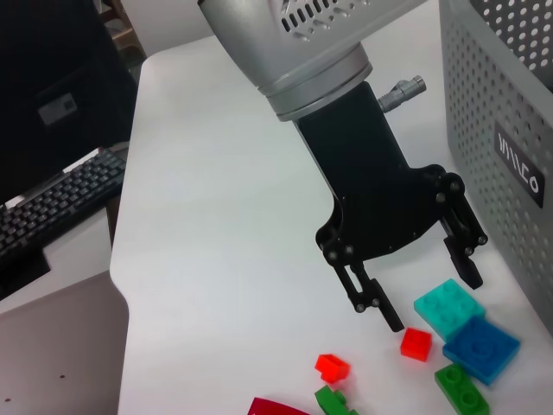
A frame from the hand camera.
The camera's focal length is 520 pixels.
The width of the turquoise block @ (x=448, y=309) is 32mm.
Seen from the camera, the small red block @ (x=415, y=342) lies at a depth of 323mm.
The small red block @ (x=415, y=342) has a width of 18mm.
